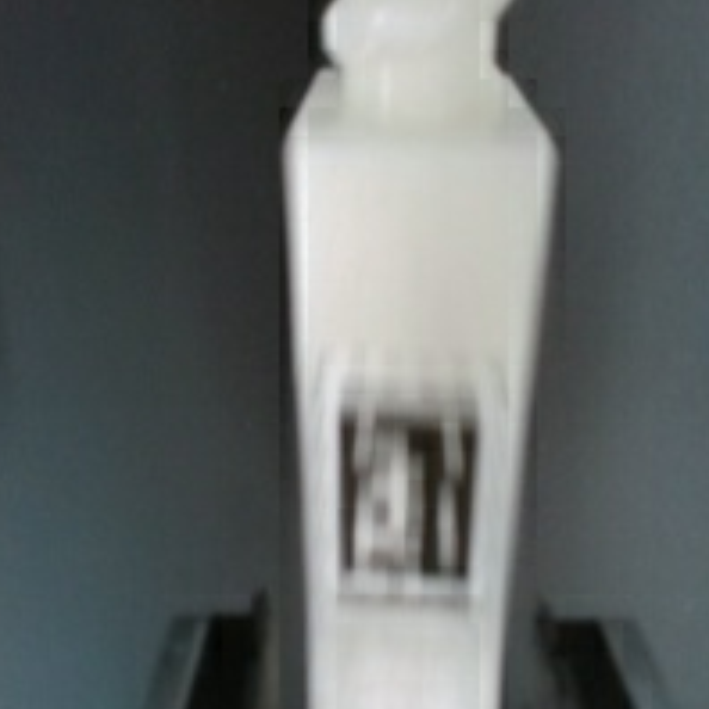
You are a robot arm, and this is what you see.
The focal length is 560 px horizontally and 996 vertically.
Tell me: pixel x=660, y=134 or pixel x=62, y=438, which is nearer the camera?
Answer: pixel x=660, y=134
How far would I have to move to get from pixel x=55, y=370 to pixel x=62, y=438 in a straight line? I need it in centimetres. Number only.
Answer: 0.9
Quick one: depth of pixel x=589, y=488? I need it in centimetres. Number only.
Answer: 12.0
How far away does pixel x=578, y=521 sit from the point where this was shot? I need it in centimetres. Number only.
Answer: 12.2
does the camera sit more than 9 cm from pixel x=66, y=338
Answer: yep
Straight-line distance, pixel x=660, y=134 to pixel x=578, y=521? I need it in centimetres. Number only.
Answer: 4.8
Depth to pixel x=603, y=159, please. I need it in centimetres. Number only.
Answer: 10.6
does the camera sit more than 20 cm from pixel x=55, y=370
Answer: nope
